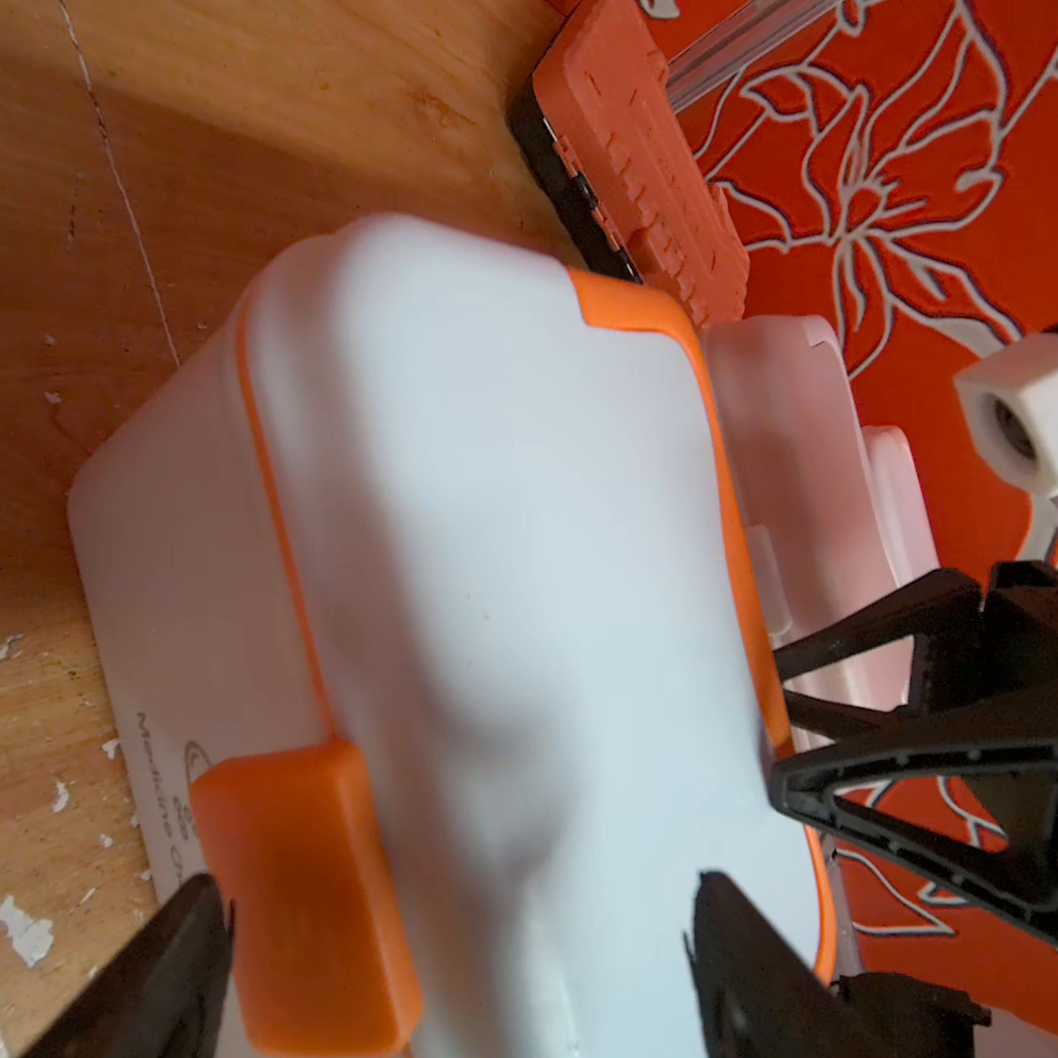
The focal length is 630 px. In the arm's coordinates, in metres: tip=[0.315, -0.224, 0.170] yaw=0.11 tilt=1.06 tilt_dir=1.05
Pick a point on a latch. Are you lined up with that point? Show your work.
Latch: at (307, 900)
Going straight down, the gripper lands at: (428, 897)
Gap right in the picture ≈ -0.011 m
Gap up in the picture ≈ -0.001 m
Picture right, in the arm's axes = (cos(yaw), sin(yaw)) = (cos(0.11), sin(0.11)) = (0.994, 0.110)
Picture up, in the arm's axes = (-sin(yaw), cos(yaw)) = (-0.110, 0.994)
Move = gap right × picture right + gap up × picture up = -0.011 × (0.994, 0.110) + (-0.001) × (-0.110, 0.994) = (-0.011, -0.002) m
New position = tip + move = (0.315, -0.224) + (-0.011, -0.002) = (0.304, -0.226) m
Distance to move = √((-0.011)² + (-0.002)²) = 0.011 m
Lined up (within 0.02 m)? 0.011 < 0.02, so yes
